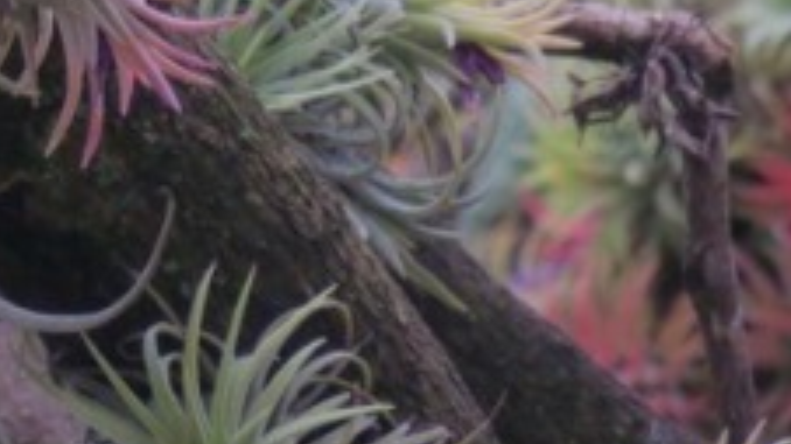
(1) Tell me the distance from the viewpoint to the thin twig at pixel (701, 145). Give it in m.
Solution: Roughly 1.31 metres.
